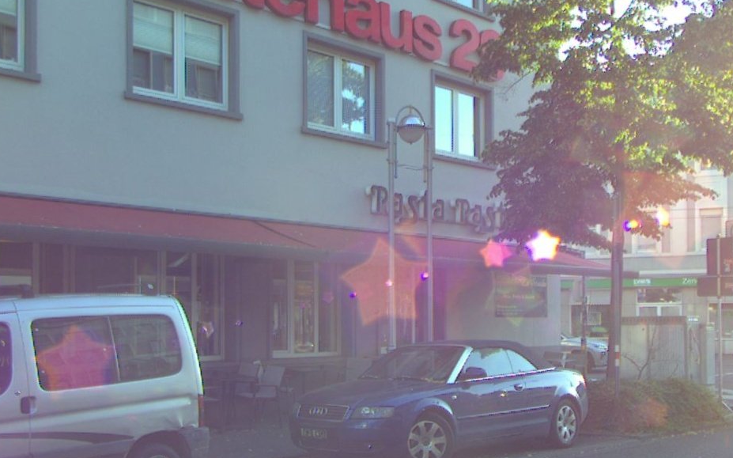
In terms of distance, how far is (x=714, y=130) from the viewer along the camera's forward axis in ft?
38.9

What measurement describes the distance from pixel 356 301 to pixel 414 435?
19.6 ft

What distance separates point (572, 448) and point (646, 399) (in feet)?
9.60

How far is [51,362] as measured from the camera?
670 centimetres

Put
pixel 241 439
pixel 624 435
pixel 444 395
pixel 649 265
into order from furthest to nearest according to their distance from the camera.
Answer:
pixel 649 265, pixel 624 435, pixel 241 439, pixel 444 395

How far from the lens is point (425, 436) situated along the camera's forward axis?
828 cm

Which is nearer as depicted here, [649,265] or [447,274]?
[447,274]

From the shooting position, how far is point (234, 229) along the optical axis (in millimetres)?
10936

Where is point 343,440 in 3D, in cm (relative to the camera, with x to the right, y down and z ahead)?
(-24, 212, 800)

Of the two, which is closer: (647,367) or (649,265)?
(647,367)

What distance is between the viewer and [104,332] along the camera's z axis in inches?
232

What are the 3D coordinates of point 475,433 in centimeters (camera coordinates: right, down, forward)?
(123, 225, 894)

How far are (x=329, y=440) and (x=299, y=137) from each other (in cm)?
671

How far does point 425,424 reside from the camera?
8350 mm

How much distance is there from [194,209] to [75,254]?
78.1 inches

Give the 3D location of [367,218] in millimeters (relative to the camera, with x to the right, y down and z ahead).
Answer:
(-24, -170, 14536)

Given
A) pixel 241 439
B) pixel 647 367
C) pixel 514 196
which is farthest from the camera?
pixel 647 367

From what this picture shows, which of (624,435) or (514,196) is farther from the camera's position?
(514,196)

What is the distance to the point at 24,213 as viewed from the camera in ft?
28.1

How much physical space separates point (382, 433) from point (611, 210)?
591 centimetres

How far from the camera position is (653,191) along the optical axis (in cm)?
1464

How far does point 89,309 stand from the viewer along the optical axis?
233 inches

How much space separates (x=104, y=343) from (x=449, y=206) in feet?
36.6
